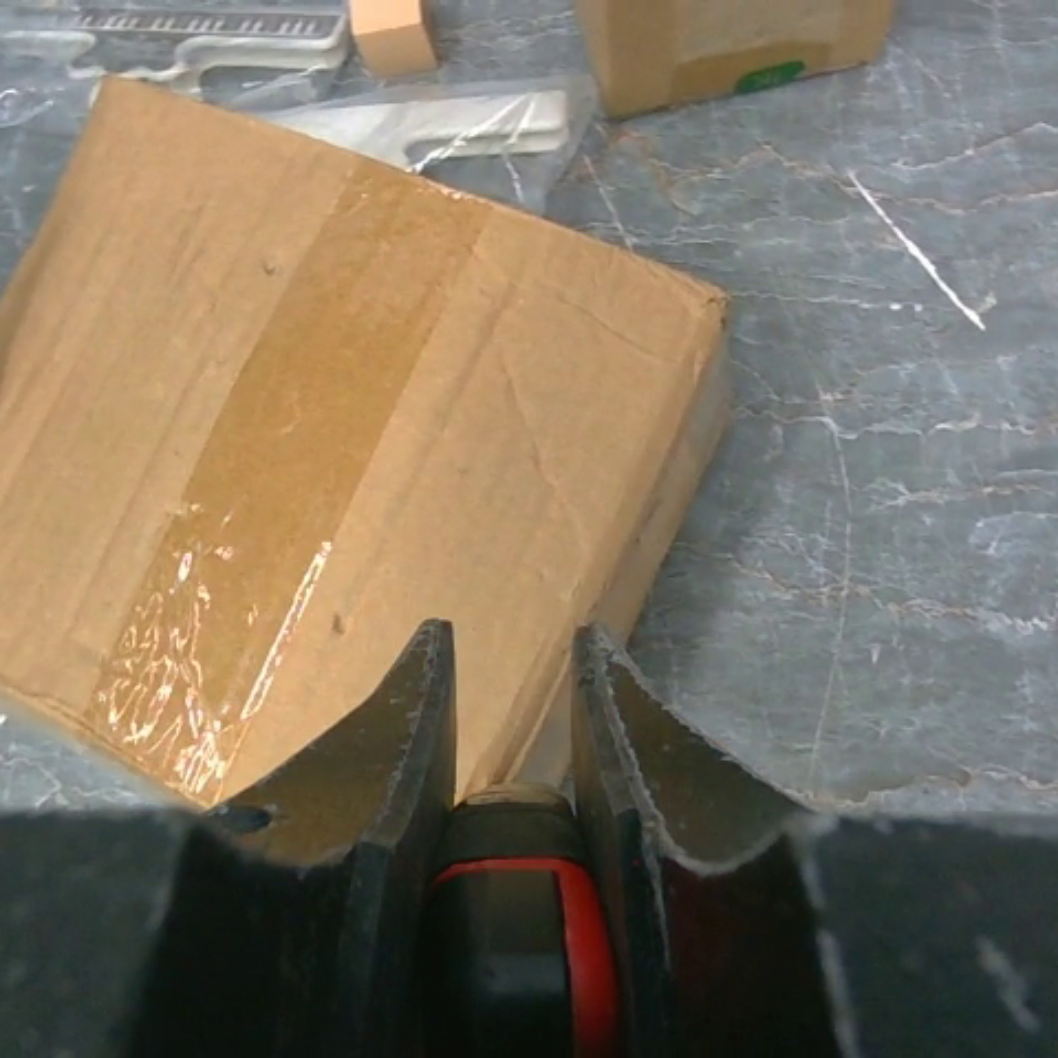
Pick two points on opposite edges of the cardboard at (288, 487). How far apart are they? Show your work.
Actual size ~ 16.1 cm
Endpoints: (148, 771), (437, 187)
Apparent size = sqrt((437 - 148)**2 + (771 - 187)**2) = 652 px
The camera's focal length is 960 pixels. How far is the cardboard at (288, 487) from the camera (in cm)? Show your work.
Distance = focal length * actual size / apparent size = 960 * 16.1 / 652 = 23.7 cm
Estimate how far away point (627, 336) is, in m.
0.231
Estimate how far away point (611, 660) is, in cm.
12.4
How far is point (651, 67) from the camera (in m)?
0.305
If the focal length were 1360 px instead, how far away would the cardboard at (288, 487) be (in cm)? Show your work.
Distance = focal length * actual size / apparent size = 1360 * 16.1 / 652 = 33.6 cm
